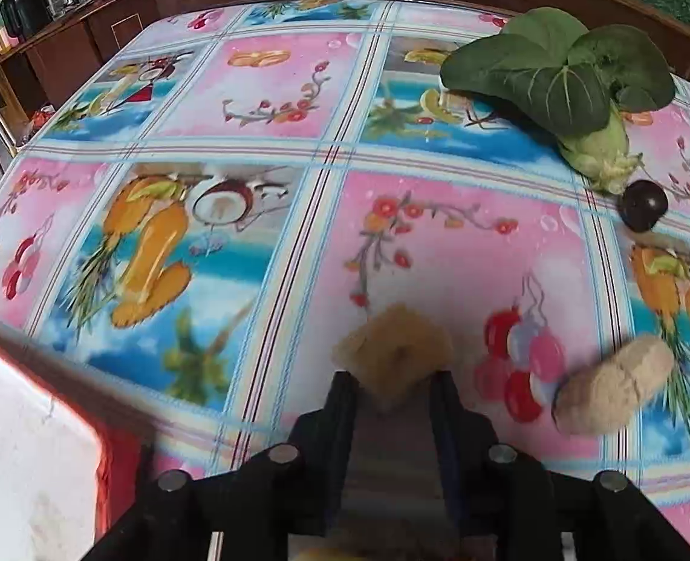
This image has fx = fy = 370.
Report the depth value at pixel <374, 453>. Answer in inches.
4.6 inches
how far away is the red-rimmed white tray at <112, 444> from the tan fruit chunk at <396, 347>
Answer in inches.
4.0 inches
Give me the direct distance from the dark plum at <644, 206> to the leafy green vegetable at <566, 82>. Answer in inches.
3.0 inches
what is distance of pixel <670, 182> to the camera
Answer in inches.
6.8 inches
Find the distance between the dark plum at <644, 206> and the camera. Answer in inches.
5.5 inches
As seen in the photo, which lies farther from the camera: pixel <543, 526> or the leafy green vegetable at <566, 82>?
The leafy green vegetable at <566, 82>
